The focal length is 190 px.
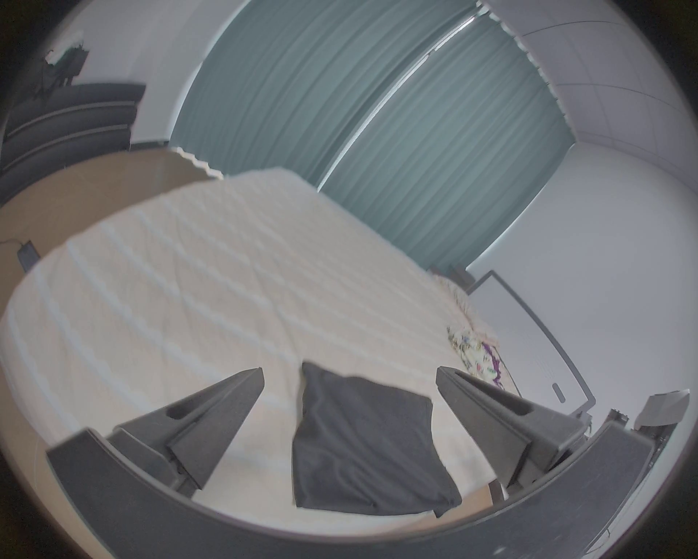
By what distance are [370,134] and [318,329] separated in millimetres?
1532

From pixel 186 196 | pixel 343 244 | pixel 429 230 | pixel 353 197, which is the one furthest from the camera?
pixel 429 230

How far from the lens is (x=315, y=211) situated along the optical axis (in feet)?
2.862

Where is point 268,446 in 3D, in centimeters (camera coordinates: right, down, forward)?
(-9.3, 19.6, 16.6)

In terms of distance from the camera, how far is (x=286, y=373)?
10.08 inches

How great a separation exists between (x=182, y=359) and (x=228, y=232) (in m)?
0.303

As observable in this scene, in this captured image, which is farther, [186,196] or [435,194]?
[435,194]

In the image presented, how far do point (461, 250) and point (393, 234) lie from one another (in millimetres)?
848

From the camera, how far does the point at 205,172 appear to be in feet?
4.323

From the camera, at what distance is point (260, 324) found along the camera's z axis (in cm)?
28.8

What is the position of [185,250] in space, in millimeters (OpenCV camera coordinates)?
(-291, -51, 274)

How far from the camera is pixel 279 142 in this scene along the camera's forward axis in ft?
4.180

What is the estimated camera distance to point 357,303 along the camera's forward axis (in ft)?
1.724

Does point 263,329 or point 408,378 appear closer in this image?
point 263,329

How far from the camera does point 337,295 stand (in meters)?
0.491

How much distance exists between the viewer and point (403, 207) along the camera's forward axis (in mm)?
1593

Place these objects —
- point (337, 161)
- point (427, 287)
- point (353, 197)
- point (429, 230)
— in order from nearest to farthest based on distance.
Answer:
point (427, 287) → point (337, 161) → point (353, 197) → point (429, 230)

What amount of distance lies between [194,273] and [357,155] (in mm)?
1496

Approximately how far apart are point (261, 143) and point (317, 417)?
1.807 metres

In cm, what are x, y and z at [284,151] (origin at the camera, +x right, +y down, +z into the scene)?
(-51.7, -104.6, 132.4)

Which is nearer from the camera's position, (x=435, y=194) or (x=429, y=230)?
(x=435, y=194)

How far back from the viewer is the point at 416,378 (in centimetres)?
44.2

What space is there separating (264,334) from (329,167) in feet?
4.917
